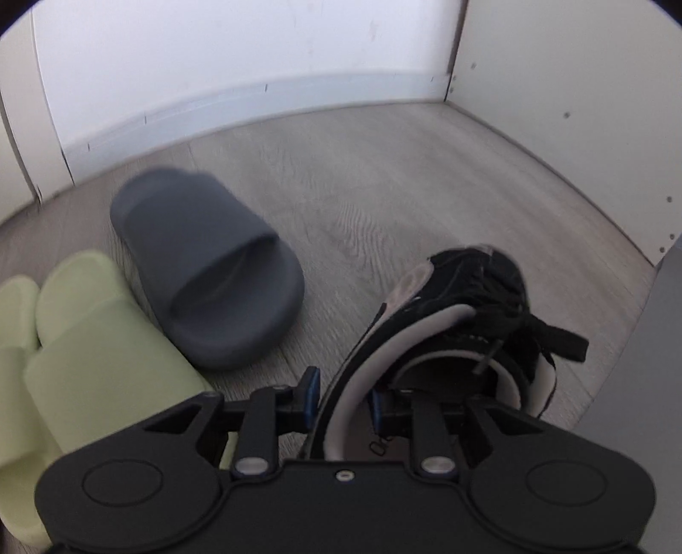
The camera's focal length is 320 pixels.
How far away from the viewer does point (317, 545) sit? 4.1 centimeters
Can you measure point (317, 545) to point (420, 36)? 64.5 centimeters
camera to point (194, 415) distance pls 8.3 centimeters
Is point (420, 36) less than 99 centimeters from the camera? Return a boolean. true
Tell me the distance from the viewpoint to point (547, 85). 35.0 centimeters
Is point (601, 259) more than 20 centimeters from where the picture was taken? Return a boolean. true
